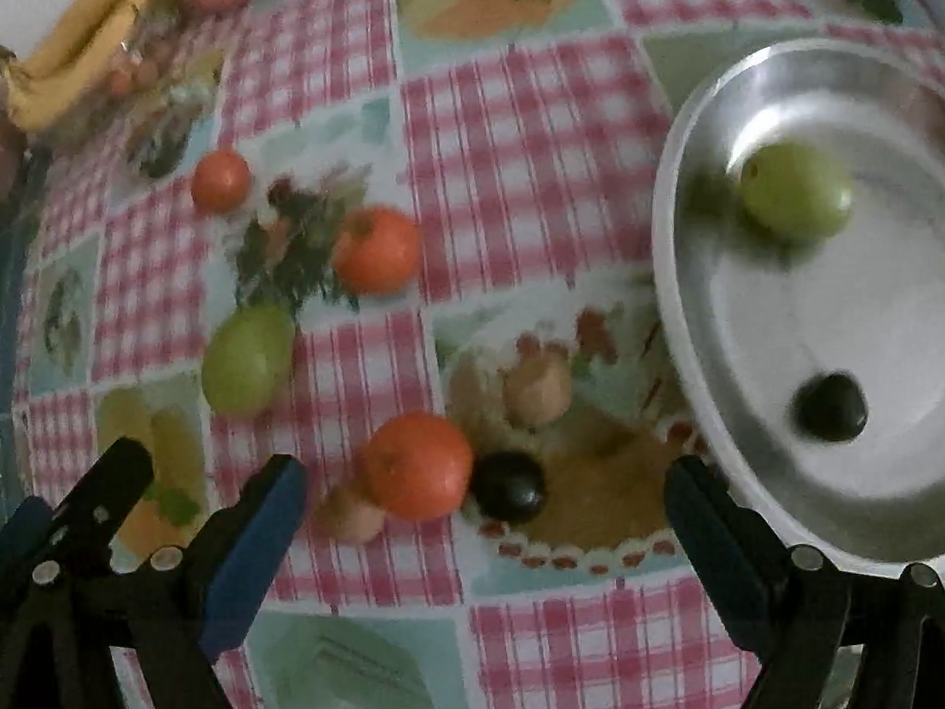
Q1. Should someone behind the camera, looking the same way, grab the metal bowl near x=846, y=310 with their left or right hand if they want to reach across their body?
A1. left

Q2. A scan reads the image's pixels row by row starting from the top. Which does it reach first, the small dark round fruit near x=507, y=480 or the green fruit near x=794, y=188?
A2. the green fruit

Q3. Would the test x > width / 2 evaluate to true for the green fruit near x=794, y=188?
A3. yes

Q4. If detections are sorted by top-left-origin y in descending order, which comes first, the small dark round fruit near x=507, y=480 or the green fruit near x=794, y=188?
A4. the small dark round fruit

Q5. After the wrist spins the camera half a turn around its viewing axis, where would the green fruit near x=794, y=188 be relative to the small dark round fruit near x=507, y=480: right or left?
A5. left

